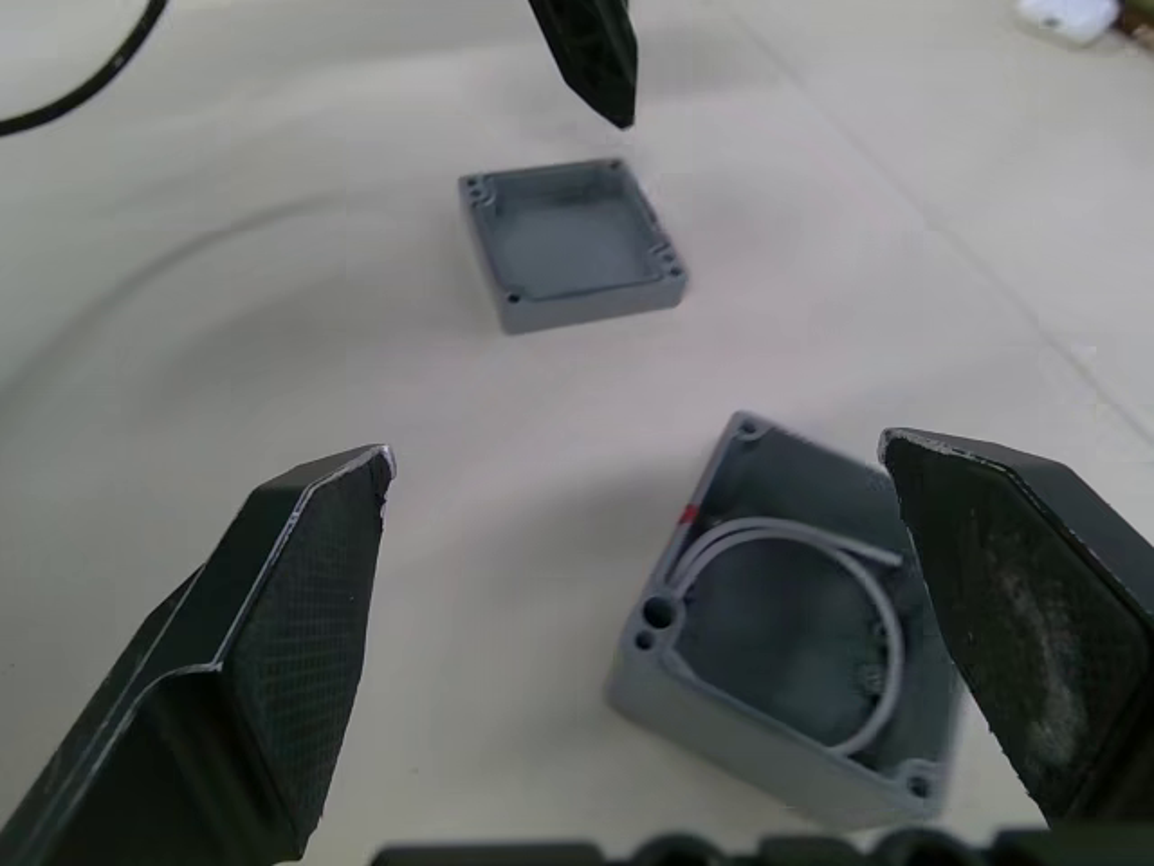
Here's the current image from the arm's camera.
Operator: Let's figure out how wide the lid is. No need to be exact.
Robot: 73mm
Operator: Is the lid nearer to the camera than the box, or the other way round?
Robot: The box
